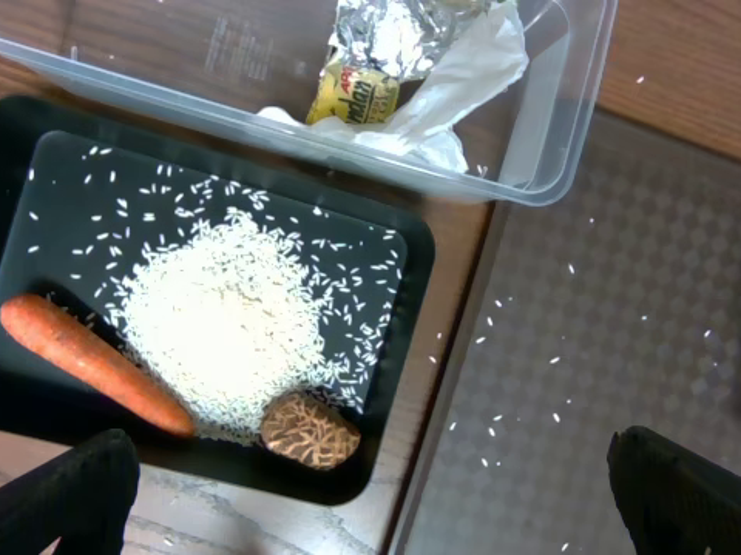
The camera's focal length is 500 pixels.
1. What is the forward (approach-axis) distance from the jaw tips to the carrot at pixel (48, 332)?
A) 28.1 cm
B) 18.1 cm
B) 18.1 cm
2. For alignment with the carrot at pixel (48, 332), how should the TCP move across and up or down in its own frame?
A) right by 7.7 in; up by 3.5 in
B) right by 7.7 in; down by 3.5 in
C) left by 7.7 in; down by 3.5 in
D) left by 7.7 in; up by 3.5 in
C) left by 7.7 in; down by 3.5 in
